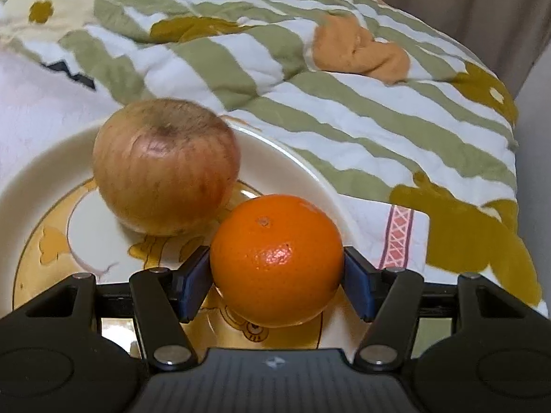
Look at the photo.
The estimated width of the orange at 275,257 is 1.9 inches.
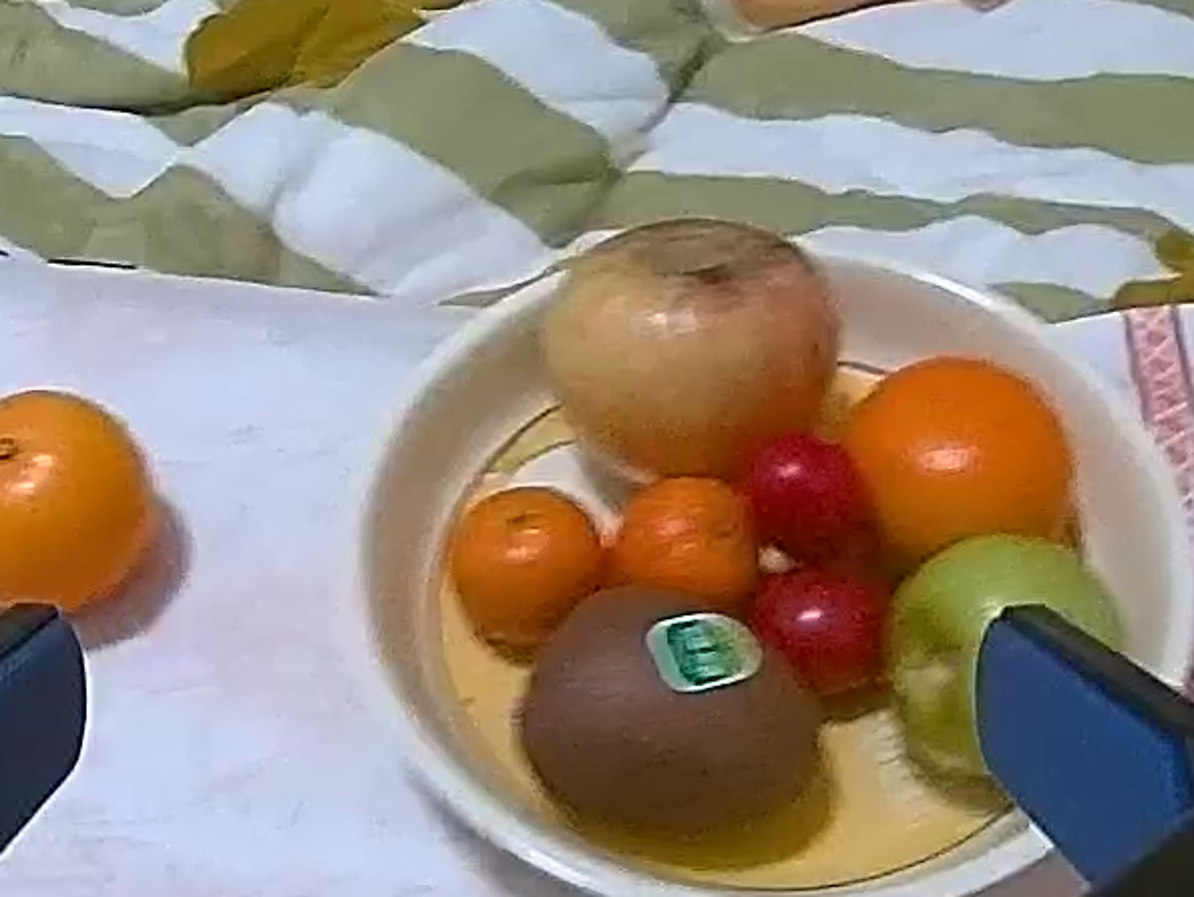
The estimated width of the large pale apple at 694,332 is 2.8 inches.
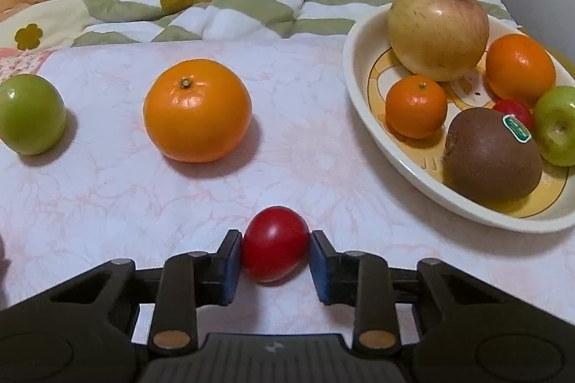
The estimated width of the cherry tomato at 274,242 is 1.2 inches.
